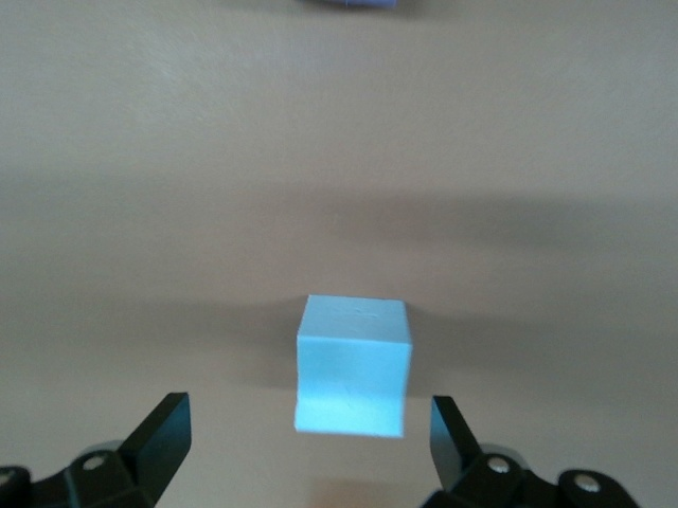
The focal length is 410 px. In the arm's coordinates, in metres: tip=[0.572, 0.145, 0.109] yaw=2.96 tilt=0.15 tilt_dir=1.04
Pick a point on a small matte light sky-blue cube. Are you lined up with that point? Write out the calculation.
Small matte light sky-blue cube: pixel (354, 343)
Where the gripper would land: (325, 342)
Offset right in the picture ≈ 0.015 m
Offset up in the picture ≈ 0.000 m
Picture right, in the arm's axes = (cos(yaw), sin(yaw)) = (cos(2.96), sin(2.96)) = (-0.984, 0.181)
Picture up, in the arm's axes = (-sin(yaw), cos(yaw)) = (-0.181, -0.984)
Move = offset right * picture right + offset up * picture up = 0.015 * (-0.984, 0.181) + 0.000 * (-0.181, -0.984) = (-0.015, 0.003) m
Target = tip + move = (0.572, 0.145) + (-0.015, 0.003) = (0.557, 0.148) m
Length of the move = sqrt((-0.015)^2 + 0.003^2) = 0.015 m
Lined up (within 0.02 m)? 0.015 < 0.02, so yes
